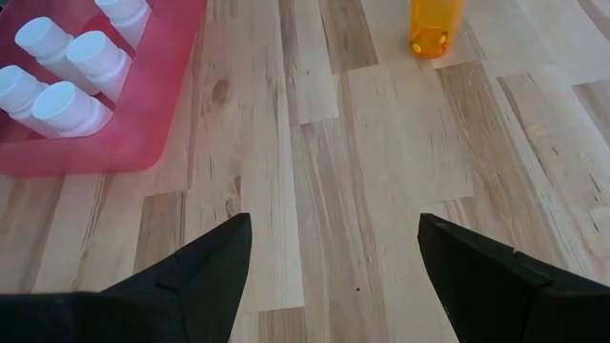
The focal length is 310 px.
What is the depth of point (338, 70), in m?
0.287
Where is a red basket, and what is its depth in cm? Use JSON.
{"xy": [124, 149], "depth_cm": 24.5}
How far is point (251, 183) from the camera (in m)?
0.252
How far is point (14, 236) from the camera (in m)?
0.273
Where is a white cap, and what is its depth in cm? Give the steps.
Position in the image: (41, 38)
Edges: (25, 25), (58, 52)
Apparent size = sqrt((58 - 25)**2 + (52 - 25)**2) = 43 px
True size ~ 3.7 cm
Depth = focal length * true size / apparent size = 310 * 3.7 / 43 = 26.7 cm
